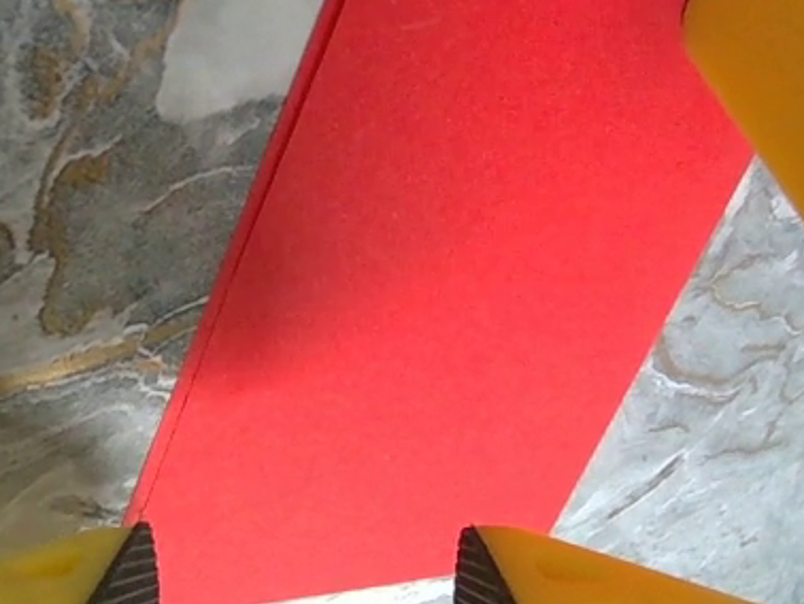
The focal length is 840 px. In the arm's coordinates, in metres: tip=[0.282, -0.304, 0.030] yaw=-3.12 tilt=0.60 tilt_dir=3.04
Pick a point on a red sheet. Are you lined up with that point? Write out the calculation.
Red sheet: at (503, 169)
Going straight down, the gripper lands at: (230, 480)
Offset right in the picture: about 0.040 m
Offset up in the picture: about 0.033 m
Picture right, in the arm's axes = (cos(yaw), sin(yaw)) = (cos(-3.12), sin(-3.12)) = (-1.000, -0.022)
Picture up, in the arm's axes = (-sin(yaw), cos(yaw)) = (0.022, -1.000)
Move = offset right * picture right + offset up * picture up = 0.040 * (-1.000, -0.022) + 0.033 * (0.022, -1.000) = (-0.039, -0.034) m
Target = tip + move = (0.282, -0.304) + (-0.039, -0.034) = (0.243, -0.338) m
Distance to move = sqrt((-0.039)^2 + (-0.034)^2) = 0.052 m
Lined up (within 0.02 m)? 0.052 >= 0.02, so no
